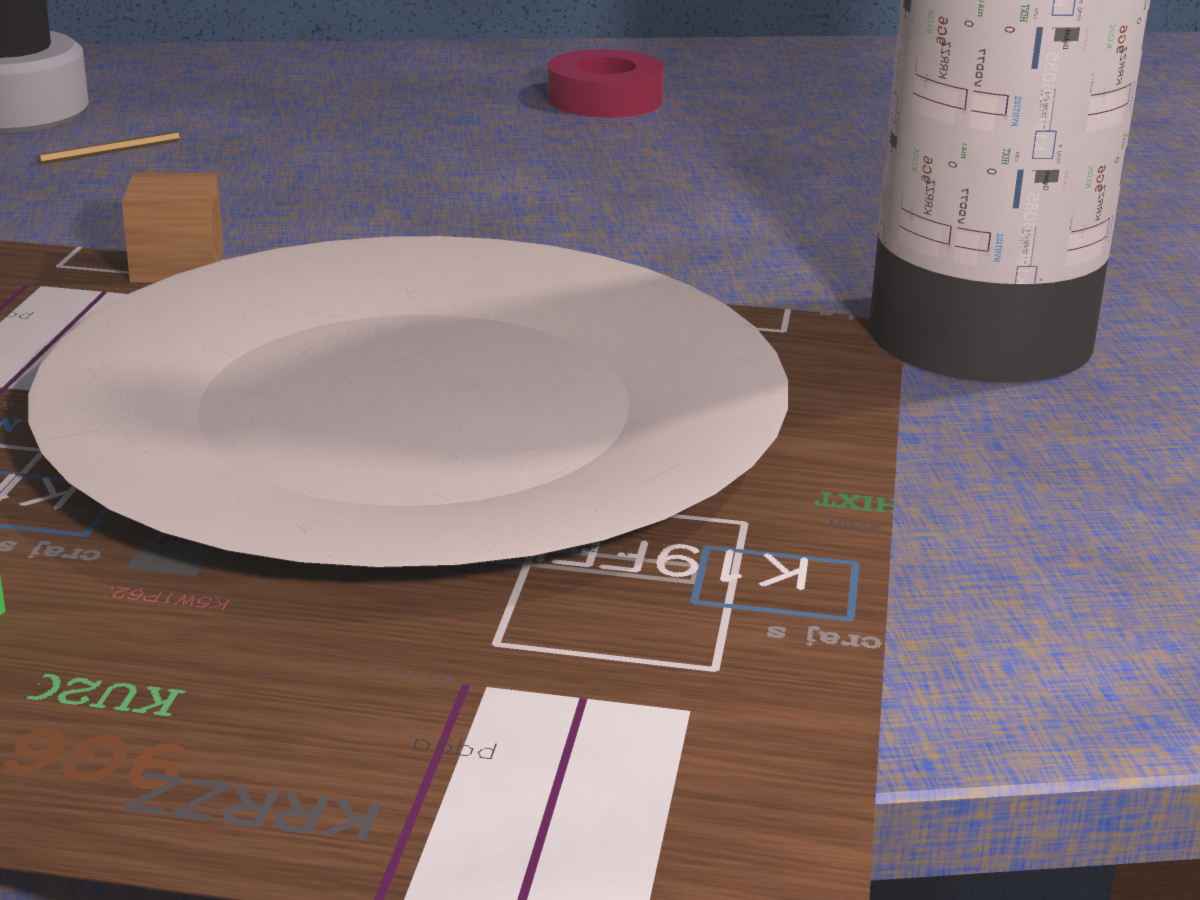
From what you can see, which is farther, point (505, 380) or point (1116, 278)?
point (1116, 278)

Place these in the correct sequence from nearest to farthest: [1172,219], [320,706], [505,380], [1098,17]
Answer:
[320,706], [1098,17], [505,380], [1172,219]

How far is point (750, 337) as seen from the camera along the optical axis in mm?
698

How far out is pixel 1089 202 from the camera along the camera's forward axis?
678 mm

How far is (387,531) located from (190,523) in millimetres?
60

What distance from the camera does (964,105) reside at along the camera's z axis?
2.168 feet

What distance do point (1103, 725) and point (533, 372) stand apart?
0.864 feet

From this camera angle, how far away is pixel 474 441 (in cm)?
64.2

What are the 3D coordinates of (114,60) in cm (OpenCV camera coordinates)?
(-27.2, -21.9, 105.0)

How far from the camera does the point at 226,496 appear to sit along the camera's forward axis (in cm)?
59.1

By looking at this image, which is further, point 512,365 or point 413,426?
point 512,365

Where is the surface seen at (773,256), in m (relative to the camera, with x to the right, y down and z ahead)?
(0.075, -0.084, 0.812)

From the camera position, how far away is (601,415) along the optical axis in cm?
66.2

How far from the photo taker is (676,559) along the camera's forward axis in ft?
1.92

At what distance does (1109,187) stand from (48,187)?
479 millimetres

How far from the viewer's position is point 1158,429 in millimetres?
673

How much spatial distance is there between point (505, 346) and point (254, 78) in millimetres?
387
